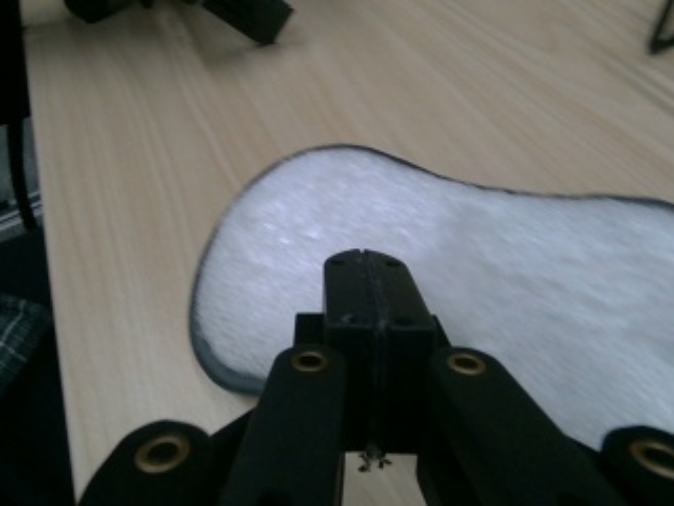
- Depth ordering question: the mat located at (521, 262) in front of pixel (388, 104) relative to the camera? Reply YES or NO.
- YES
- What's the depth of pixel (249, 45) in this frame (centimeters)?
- 24.6 centimeters
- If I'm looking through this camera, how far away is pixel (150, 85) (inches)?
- 9.5 inches
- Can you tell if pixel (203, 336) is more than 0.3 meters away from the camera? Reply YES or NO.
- NO
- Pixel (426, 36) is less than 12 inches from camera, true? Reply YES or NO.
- YES
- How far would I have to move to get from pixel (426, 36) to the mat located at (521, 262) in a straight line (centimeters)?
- 13.2 centimeters
